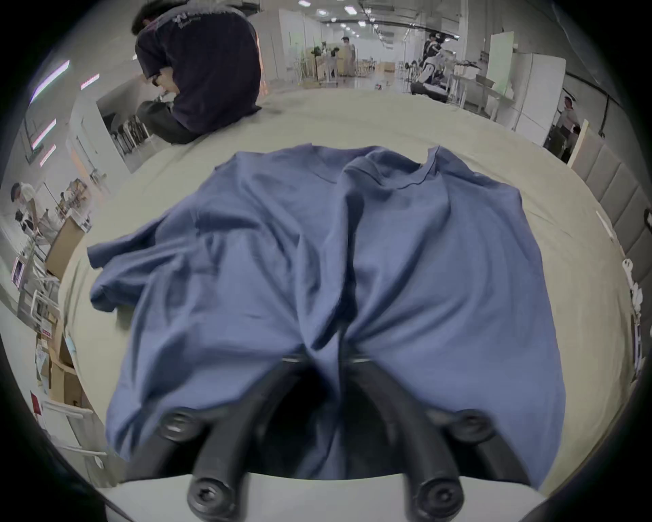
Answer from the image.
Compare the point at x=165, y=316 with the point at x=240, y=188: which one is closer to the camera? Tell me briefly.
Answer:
The point at x=165, y=316, I think.
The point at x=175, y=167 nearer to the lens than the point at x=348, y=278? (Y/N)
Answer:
N
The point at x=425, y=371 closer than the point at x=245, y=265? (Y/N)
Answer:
Y
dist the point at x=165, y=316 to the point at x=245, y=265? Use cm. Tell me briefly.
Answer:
It's about 8.0 centimeters.
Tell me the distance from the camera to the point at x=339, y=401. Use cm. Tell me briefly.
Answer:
Its depth is about 7.7 centimeters.
